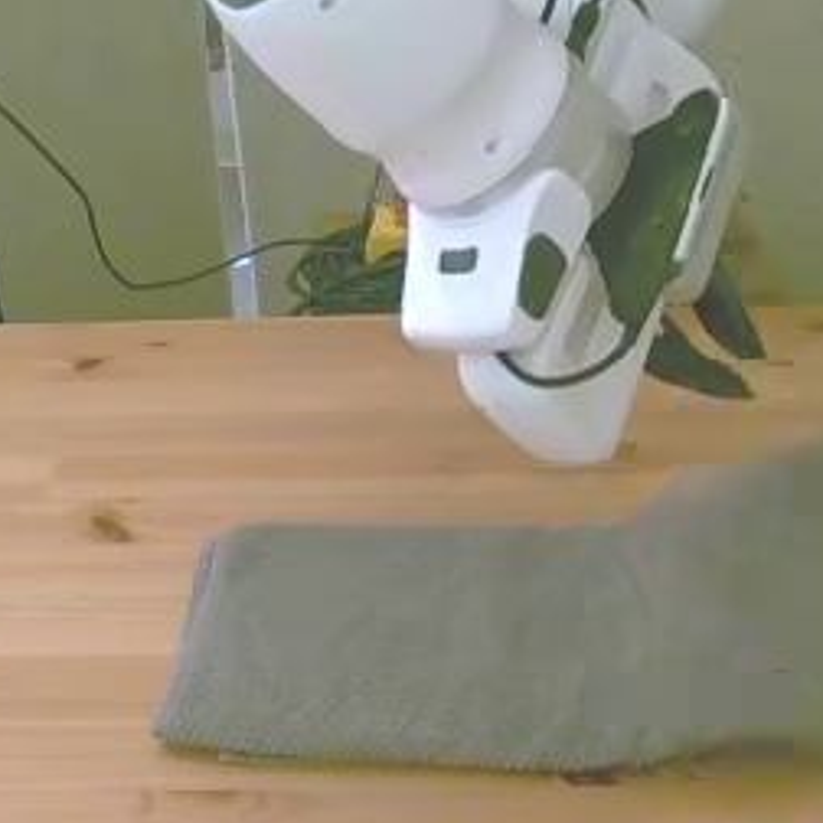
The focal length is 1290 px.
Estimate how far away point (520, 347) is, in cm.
50.8
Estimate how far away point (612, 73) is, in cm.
55.9
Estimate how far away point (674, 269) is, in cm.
60.2
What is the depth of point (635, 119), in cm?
57.1
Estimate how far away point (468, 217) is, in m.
0.51
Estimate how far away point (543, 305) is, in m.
0.51
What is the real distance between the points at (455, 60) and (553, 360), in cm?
13.6
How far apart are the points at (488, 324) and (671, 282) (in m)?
0.15
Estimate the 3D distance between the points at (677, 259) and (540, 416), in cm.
12.4
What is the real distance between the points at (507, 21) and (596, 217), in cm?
9.5
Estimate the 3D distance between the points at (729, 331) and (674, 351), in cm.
5.2
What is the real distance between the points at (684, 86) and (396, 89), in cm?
18.7
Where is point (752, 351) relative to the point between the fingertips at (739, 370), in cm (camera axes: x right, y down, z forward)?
0.4, -1.0, -0.8
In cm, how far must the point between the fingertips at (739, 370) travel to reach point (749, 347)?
1.5
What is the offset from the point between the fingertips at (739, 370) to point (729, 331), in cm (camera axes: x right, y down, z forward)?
-1.0, -1.9, -1.9
